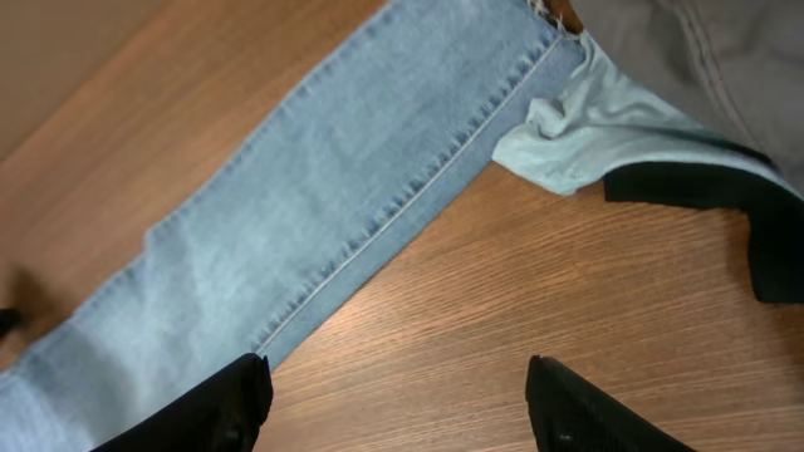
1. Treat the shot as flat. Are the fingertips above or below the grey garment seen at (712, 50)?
Below.
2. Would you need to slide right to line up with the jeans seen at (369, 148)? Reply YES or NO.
NO.
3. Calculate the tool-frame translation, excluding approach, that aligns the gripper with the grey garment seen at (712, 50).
Right 13.8 cm, then up 6.7 cm.
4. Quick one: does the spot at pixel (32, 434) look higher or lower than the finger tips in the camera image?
Lower.
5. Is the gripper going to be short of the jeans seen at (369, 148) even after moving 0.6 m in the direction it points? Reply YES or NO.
NO.
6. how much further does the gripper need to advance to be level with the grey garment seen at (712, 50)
12.3 cm.
